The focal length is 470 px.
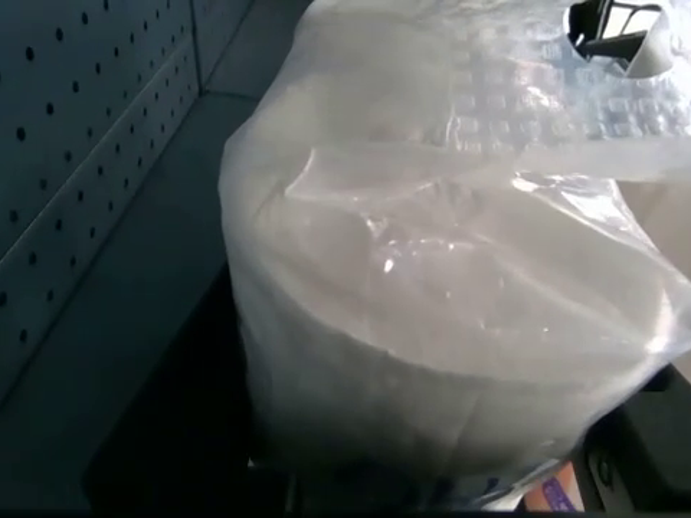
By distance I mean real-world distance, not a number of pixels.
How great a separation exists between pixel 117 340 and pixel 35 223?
0.063 metres

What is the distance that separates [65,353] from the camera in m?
0.223

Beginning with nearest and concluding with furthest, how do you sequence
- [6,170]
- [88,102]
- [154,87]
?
[6,170] → [88,102] → [154,87]

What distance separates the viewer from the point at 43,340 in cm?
22.6

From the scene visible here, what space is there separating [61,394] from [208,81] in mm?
286

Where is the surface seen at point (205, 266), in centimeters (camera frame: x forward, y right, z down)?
(26.2, -7.7, 0.4)

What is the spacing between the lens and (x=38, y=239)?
21.4cm

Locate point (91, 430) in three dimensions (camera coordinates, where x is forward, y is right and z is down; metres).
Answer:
(0.199, -0.106, 0.072)

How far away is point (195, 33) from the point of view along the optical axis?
0.365 meters

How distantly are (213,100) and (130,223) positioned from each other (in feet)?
0.517

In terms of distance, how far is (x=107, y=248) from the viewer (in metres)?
0.268

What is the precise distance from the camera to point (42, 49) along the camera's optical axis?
0.672 feet

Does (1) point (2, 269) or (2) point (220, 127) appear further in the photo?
(2) point (220, 127)

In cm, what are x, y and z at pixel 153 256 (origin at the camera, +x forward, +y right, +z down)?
(26.7, -10.7, -0.1)

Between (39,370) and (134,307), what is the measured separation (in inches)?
1.90

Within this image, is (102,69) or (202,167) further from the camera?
(202,167)

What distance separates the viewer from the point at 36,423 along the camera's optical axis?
19.9cm

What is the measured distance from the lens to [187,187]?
310 mm

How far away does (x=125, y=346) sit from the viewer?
0.747ft

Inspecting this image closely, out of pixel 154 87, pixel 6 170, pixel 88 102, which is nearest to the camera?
pixel 6 170

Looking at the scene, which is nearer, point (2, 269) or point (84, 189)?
point (2, 269)

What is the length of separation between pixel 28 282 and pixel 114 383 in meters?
0.058
